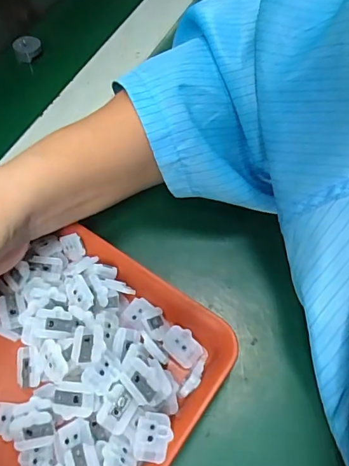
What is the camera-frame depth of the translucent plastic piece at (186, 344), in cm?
24.3
